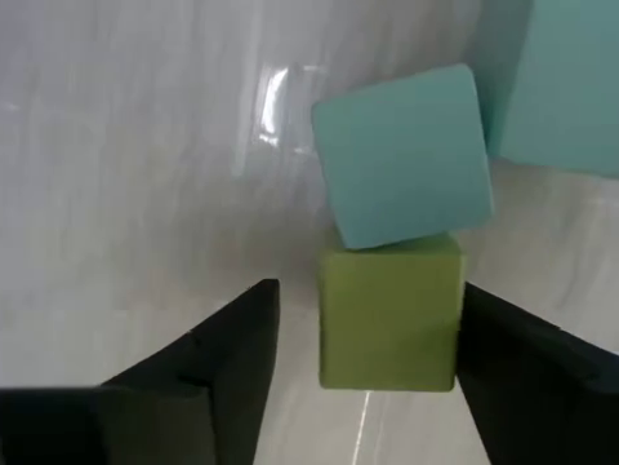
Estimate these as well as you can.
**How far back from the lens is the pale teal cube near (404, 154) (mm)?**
Around 83 millimeters.

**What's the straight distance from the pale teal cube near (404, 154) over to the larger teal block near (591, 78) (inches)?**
I get 1.5 inches.

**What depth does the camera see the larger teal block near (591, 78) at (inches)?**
Roughly 3.1 inches.

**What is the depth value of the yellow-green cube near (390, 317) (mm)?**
The camera is 85 millimeters from the yellow-green cube near (390, 317).

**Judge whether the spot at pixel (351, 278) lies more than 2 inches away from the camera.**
yes

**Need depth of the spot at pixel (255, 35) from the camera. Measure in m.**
Roughly 0.109 meters.

